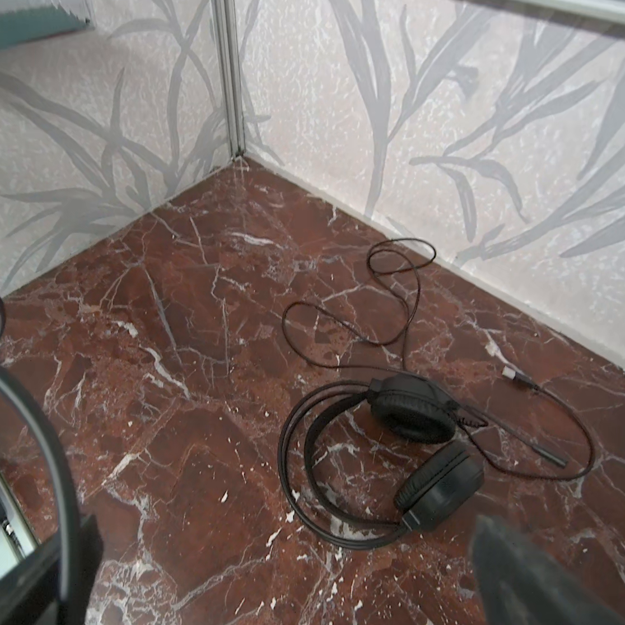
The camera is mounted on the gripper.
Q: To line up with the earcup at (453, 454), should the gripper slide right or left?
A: Right.
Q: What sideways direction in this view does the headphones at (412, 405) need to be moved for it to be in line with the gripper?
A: Left.
